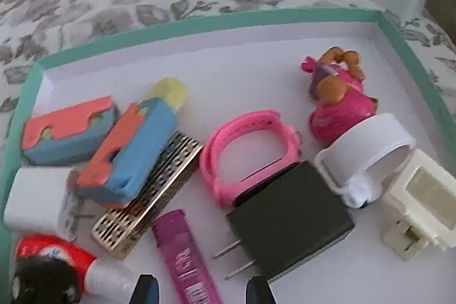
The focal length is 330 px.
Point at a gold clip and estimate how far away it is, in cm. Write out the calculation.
Pixel: (149, 197)
Edge pixels: (102, 250), (192, 137)
Span in pixels = sqrt((192 - 102)^2 + (250 - 137)^2) = 144 px
Physical span ≈ 8.0 cm
Depth = focal length * physical span / span in pixels = 330 * 8.0 / 144 = 18.3 cm
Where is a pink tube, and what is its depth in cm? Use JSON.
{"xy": [194, 281], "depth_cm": 15.8}
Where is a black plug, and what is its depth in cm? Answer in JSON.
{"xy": [291, 223], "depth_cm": 14.5}
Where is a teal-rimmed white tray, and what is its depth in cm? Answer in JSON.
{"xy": [448, 125], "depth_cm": 16.0}
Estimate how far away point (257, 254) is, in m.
0.144
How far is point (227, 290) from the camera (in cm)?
16.4
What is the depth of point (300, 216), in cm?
14.5
